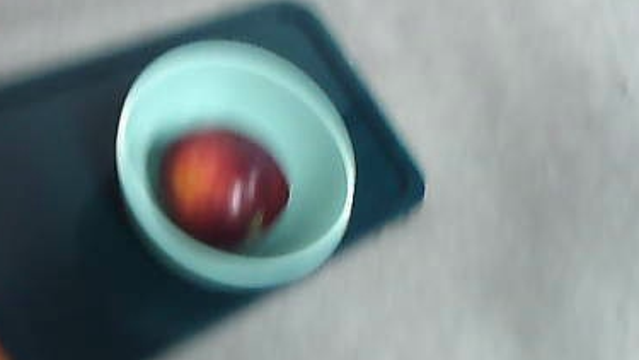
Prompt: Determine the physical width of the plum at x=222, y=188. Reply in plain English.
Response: 6 cm

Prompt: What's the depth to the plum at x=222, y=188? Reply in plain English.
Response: Looks like 38 cm.

